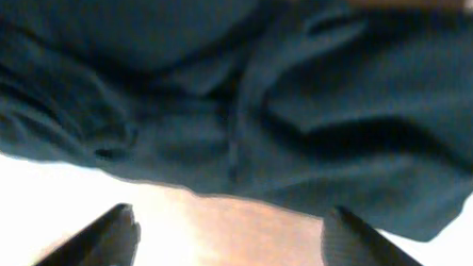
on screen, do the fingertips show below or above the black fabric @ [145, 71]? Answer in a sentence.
In the image, the fingertips are below the black fabric @ [145, 71].
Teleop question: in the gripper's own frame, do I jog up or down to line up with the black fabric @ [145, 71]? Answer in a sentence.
You'd move down.
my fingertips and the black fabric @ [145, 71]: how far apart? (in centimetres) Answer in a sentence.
The gap is 18 centimetres.
